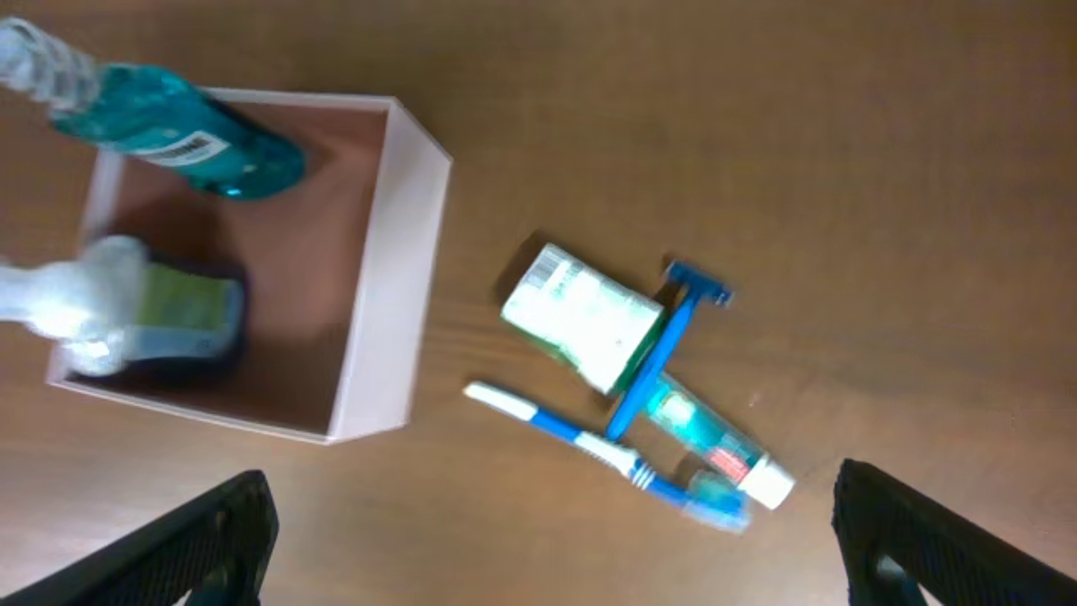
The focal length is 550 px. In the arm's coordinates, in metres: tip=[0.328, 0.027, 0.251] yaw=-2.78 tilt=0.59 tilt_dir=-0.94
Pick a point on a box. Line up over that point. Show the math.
Box: pixel (330, 243)
Spot straight below the gripper: (607, 412)
Offset right in the picture: about -0.201 m
Offset up in the picture: about 0.119 m
Picture right, in the arm's axes = (cos(yaw), sin(yaw)) = (cos(-2.78), sin(-2.78)) = (-0.935, -0.354)
Picture up, in the arm's axes = (-sin(yaw), cos(yaw)) = (0.354, -0.935)
Move = offset right * picture right + offset up * picture up = -0.201 * (-0.935, -0.354) + 0.119 * (0.354, -0.935) = (0.230, -0.040) m
Goal = tip + move = (0.328, 0.027) + (0.230, -0.040) = (0.558, -0.013) m
Distance to move = sqrt(0.230^2 + (-0.040)^2) = 0.233 m
Lined up before moving (within 0.02 m)? 0.233 >= 0.02, so no
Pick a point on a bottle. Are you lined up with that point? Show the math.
Bottle: pixel (128, 108)
Spot straight below the gripper: (607, 412)
Offset right in the picture: about -0.243 m
Offset up in the picture: about 0.161 m
Picture right, in the arm's axes = (cos(yaw), sin(yaw)) = (cos(-2.78), sin(-2.78)) = (-0.935, -0.354)
Picture up, in the arm's axes = (-sin(yaw), cos(yaw)) = (0.354, -0.935)
Move = offset right * picture right + offset up * picture up = -0.243 * (-0.935, -0.354) + 0.161 * (0.354, -0.935) = (0.284, -0.065) m
Goal = tip + move = (0.328, 0.027) + (0.284, -0.065) = (0.612, -0.038) m
Distance to move = sqrt(0.284^2 + (-0.065)^2) = 0.291 m
Lined up (within 0.02 m)? 0.291 >= 0.02, so no
